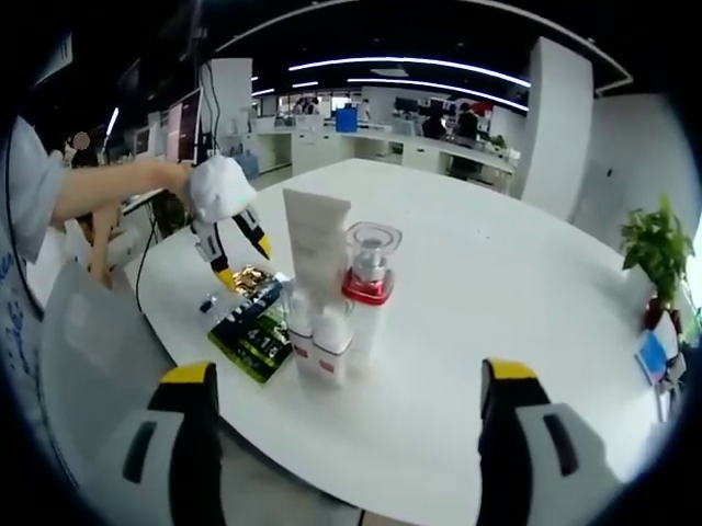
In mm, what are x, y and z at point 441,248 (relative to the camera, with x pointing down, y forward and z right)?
(-28, 456, 194)

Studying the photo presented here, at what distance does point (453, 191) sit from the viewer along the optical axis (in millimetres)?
795

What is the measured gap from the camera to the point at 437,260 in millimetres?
420

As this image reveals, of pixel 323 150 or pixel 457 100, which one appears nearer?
pixel 323 150

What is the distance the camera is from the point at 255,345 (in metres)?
0.26

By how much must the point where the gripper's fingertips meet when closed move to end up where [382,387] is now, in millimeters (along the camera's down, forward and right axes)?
(82, 95, 25)

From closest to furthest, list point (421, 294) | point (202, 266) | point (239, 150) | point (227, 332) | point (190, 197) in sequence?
point (190, 197) → point (227, 332) → point (421, 294) → point (202, 266) → point (239, 150)

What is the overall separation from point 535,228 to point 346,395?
0.80 metres

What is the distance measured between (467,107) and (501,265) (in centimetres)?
425.8

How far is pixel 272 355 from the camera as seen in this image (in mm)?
246

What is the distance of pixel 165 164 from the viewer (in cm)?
21.9

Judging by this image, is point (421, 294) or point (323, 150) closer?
point (421, 294)

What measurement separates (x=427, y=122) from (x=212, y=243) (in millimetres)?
4045

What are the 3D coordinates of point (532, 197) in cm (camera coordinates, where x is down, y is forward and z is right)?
(-69.1, 184.3, 199.2)

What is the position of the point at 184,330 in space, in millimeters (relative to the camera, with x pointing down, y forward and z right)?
(100, 261, -236)

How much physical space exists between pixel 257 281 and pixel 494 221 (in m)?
0.66

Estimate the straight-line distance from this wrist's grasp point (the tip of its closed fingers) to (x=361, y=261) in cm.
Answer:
6.6

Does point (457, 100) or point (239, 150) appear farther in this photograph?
point (457, 100)

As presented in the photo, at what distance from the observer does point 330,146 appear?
2.54m

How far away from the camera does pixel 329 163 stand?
266.0 cm

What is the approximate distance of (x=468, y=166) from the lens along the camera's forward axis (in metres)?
2.51

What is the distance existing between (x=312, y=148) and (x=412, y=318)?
2.87 m

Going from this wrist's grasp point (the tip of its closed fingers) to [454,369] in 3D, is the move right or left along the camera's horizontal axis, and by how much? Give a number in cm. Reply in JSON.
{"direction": "right", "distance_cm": 11.7}

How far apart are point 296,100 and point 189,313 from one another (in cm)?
578.0

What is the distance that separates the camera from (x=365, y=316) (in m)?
0.18

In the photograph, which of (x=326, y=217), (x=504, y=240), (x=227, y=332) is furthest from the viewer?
(x=504, y=240)

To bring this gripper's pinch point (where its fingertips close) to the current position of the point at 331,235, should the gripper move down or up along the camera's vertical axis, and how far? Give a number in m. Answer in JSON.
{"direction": "up", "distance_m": 0.074}
